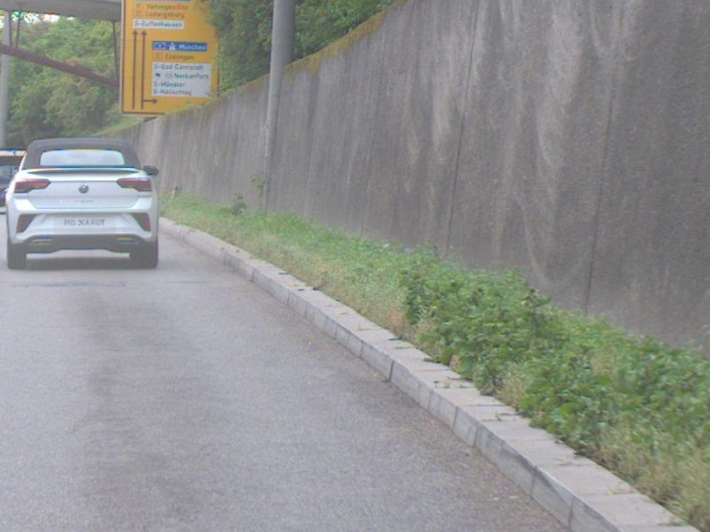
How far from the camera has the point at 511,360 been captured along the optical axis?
654 inches

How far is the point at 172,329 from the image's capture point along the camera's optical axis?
24784 mm

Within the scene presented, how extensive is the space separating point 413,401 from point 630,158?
3421 mm

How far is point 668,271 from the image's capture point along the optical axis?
62.6 feet

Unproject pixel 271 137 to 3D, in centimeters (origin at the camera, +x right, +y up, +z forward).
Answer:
(-151, 228, 5490)

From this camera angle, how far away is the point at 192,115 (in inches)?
2990

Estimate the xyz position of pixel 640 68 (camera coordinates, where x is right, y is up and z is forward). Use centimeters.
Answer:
(197, 136, 2114)

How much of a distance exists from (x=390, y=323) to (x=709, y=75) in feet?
17.9

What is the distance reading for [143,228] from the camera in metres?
34.6

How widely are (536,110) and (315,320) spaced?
102 inches

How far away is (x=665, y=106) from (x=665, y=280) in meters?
1.43

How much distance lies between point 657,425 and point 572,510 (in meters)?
0.84

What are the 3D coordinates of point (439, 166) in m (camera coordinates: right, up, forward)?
(0.89, 1.04, 32.06)

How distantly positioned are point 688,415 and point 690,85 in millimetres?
6268

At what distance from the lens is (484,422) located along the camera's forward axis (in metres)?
15.8

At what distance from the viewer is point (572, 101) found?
23.9 m

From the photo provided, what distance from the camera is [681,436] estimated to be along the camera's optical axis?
492 inches

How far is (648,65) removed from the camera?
20660 millimetres
